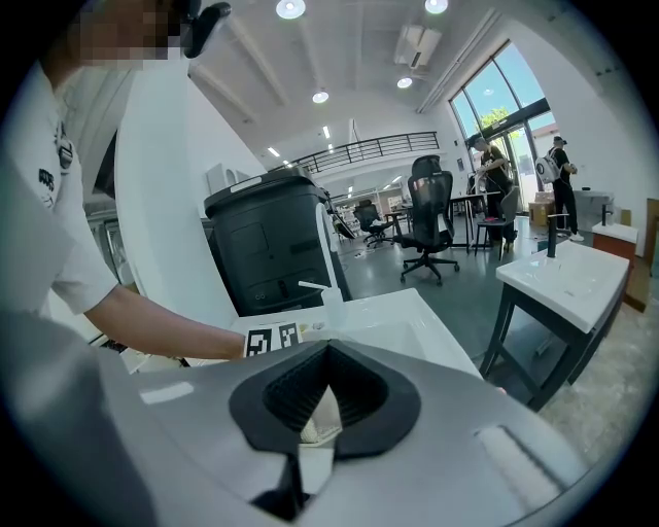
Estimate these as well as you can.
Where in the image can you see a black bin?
(273, 247)
